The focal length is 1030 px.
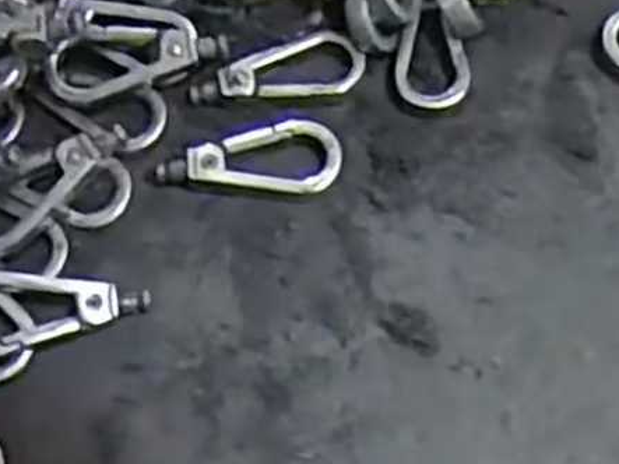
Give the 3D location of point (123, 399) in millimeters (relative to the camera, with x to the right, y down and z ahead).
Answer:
(-35, 31, 198)

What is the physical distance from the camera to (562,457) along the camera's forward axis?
0.190 m

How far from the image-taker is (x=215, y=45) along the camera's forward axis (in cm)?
21.6

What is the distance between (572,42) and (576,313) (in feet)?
0.202

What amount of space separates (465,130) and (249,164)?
0.046 metres

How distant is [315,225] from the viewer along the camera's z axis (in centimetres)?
21.0

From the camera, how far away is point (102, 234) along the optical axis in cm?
20.9

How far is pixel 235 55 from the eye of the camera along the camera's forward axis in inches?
8.56

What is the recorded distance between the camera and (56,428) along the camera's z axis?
0.195 metres

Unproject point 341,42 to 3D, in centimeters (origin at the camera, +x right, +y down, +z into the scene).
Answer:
(0.7, -4.1, 21.9)

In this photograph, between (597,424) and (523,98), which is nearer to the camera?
(597,424)

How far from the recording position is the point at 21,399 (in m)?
0.198

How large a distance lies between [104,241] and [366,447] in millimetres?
66

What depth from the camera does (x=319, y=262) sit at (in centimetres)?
20.7

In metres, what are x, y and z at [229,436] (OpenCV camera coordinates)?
(-0.015, 0.038, 0.195)

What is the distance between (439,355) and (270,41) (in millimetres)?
75

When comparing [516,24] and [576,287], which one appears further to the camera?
[516,24]

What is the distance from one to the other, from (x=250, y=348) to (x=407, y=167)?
0.161ft

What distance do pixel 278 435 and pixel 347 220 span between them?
0.148 feet

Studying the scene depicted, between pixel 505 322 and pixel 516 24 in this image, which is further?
pixel 516 24

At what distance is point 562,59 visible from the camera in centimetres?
22.0
